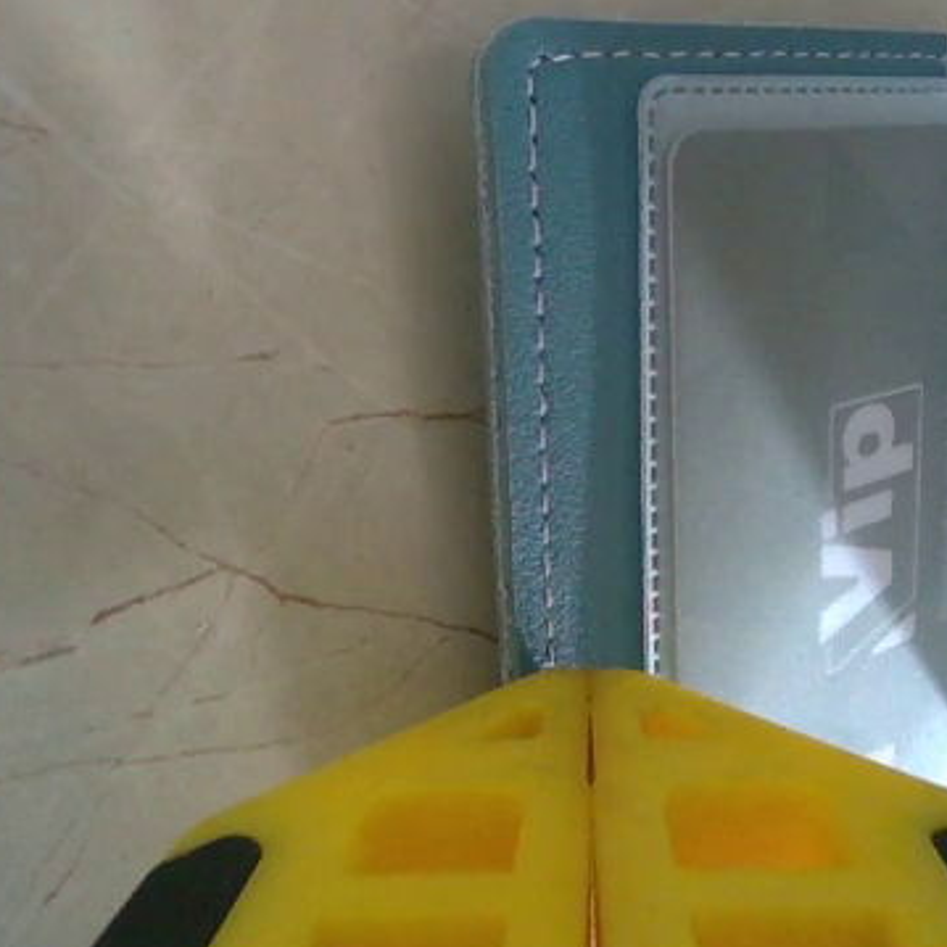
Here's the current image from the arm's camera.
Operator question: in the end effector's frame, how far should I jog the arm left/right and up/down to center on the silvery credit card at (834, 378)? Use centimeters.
right: 2.5, up: 2.3
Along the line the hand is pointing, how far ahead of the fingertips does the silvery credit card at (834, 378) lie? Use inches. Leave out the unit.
0.9
